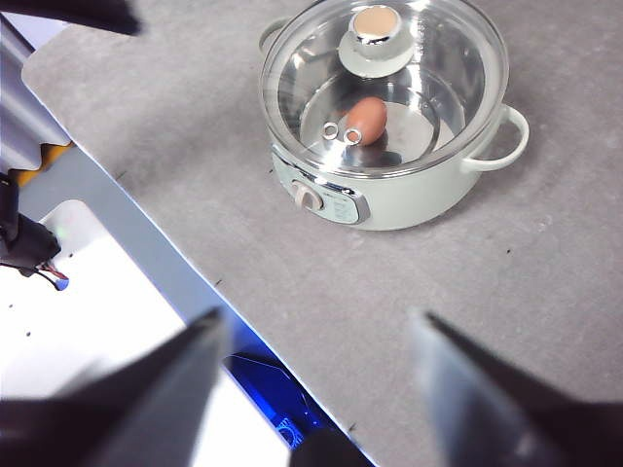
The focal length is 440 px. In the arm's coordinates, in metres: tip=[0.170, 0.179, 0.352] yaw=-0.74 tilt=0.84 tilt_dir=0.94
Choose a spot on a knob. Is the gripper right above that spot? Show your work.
Knob: pixel (306, 198)
Going straight down, the gripper lands at: (355, 412)
Error right in the image ≈ -0.042 m
Error up in the image ≈ 0.189 m
Image right, in the arm's axes = (cos(yaw), sin(yaw)) = (cos(-0.74), sin(-0.74)) = (0.738, -0.674)
Image up, in the arm's axes = (-sin(yaw), cos(yaw)) = (0.674, 0.738)
Move = error right × image right + error up × image up = -0.042 × (0.738, -0.674) + 0.189 × (0.674, 0.738) = (0.096, 0.168) m
Goal = tip + move = (0.170, 0.179) + (0.096, 0.168) = (0.266, 0.347) m
Distance to move = √(0.096² + 0.168²) = 0.193 m
Lined up (within 0.02 m)? 0.193 ≥ 0.02, so no
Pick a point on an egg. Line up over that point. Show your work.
Egg: pixel (366, 119)
Going straight down, the gripper lands at: (355, 412)
Error right in the image ≈ 0.022 m
Error up in the image ≈ 0.276 m
Image right, in the arm's axes = (cos(yaw), sin(yaw)) = (cos(-0.74), sin(-0.74)) = (0.738, -0.674)
Image up, in the arm's axes = (-sin(yaw), cos(yaw)) = (0.674, 0.738)
Move = error right × image right + error up × image up = 0.022 × (0.738, -0.674) + 0.276 × (0.674, 0.738) = (0.202, 0.189) m
Goal = tip + move = (0.170, 0.179) + (0.202, 0.189) = (0.372, 0.368) m
Distance to move = √(0.202² + 0.189²) = 0.277 m
Lined up to begin with (within 0.02 m)? 0.277 ≥ 0.02, so no
